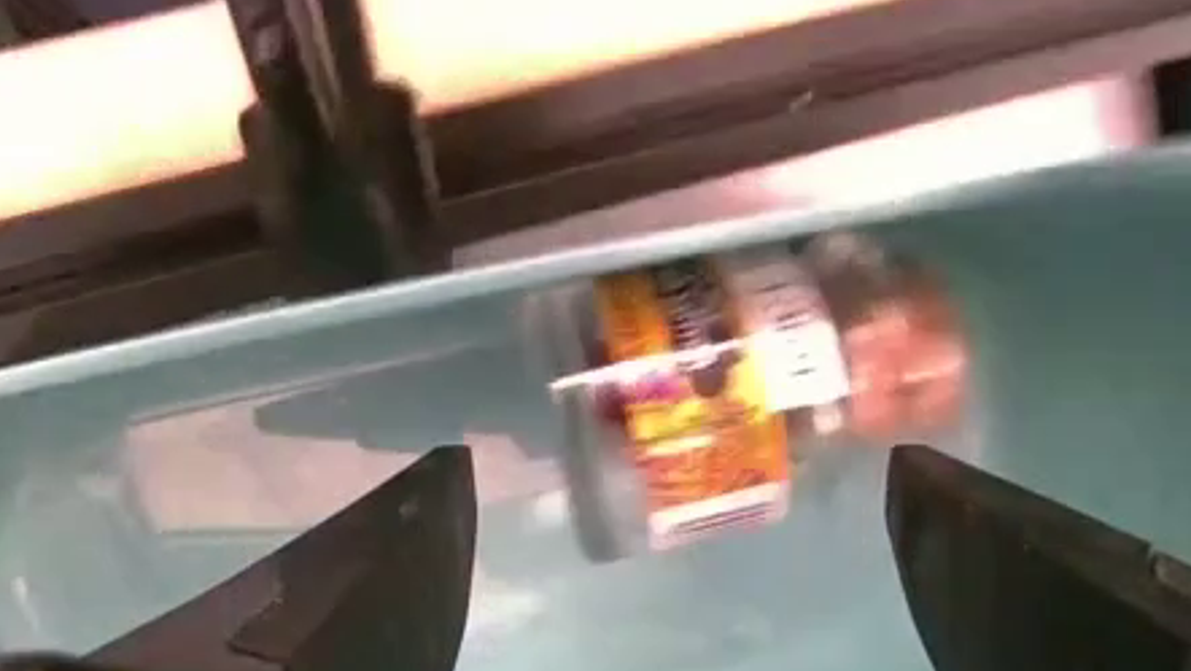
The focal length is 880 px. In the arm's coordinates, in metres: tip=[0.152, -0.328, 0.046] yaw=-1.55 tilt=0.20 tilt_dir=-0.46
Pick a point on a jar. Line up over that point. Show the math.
Jar: pixel (753, 392)
Where the gripper would land: (680, 459)
Error right in the picture ≈ 0.010 m
Error up in the picture ≈ 0.009 m
Picture right, in the arm's axes = (cos(yaw), sin(yaw)) = (cos(-1.55), sin(-1.55)) = (0.021, -1.000)
Picture up, in the arm's axes = (-sin(yaw), cos(yaw)) = (1.000, 0.021)
Move = error right · picture right + error up · picture up = 0.010 · (0.021, -1.000) + 0.009 · (1.000, 0.021) = (0.009, -0.010) m
New position = tip + move = (0.152, -0.328) + (0.009, -0.010) = (0.161, -0.338) m
Length of the move = √(0.009² + (-0.010)²) = 0.013 m
Already lined up (within 0.02 m)? 0.013 < 0.02, so yes
